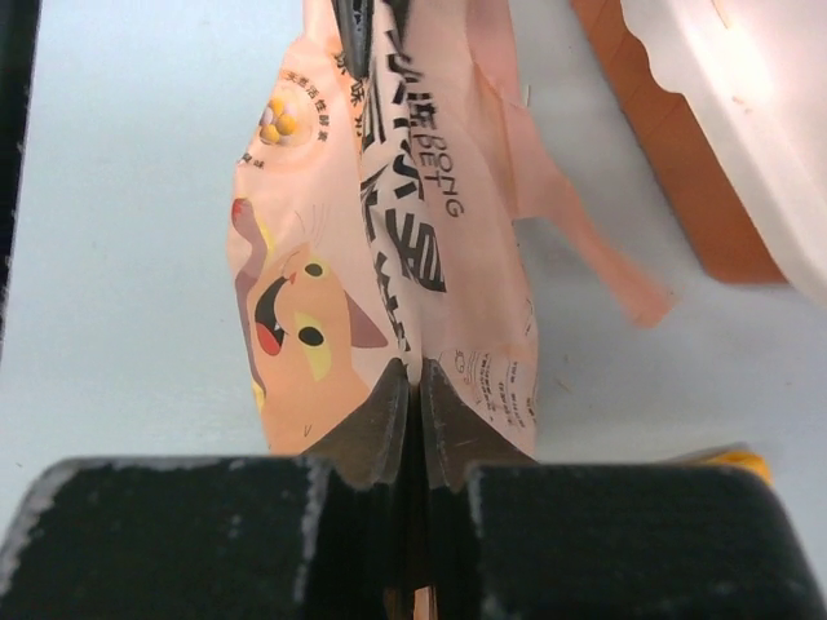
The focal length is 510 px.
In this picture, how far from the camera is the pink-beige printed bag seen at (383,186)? Estimated at 14.2 cm.
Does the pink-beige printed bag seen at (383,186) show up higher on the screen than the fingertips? Yes.
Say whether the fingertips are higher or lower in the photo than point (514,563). In the photo, the fingertips appear higher than point (514,563).
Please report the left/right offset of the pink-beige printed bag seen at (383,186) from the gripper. 0.9 cm to the left, more or less.
